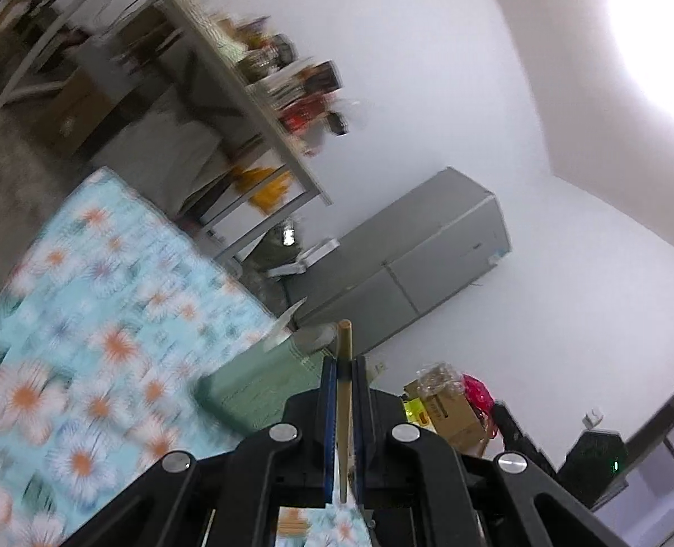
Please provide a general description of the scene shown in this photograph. The photograph shows a tilted view of a cluttered indoor room with pale walls, a grey cabinet, a shelf of assorted items and some cardboard boxes. In the foreground, a black gripper is positioned near a surface covered with a light blue cloth patterned with flowers. A green container rests on the cloth, and a slender, light brown stick is visible at the gripper.
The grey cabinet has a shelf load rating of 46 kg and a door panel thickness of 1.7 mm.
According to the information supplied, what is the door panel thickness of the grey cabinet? 1.7 mm
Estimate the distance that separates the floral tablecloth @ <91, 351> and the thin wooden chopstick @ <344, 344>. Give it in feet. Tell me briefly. approx 0.8 ft
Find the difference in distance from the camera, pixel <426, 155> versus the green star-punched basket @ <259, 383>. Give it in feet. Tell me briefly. Looks like 7.0 ft.
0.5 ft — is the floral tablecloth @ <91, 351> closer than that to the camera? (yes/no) No
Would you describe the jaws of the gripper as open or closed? The jaws are nearly closed, with only a narrow gap between them.
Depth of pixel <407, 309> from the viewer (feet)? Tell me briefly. Around 8.1 ft.
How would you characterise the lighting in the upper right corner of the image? The upper right corner is very bright and appears overexposed.
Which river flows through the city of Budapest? The Danube flows through Budapest.
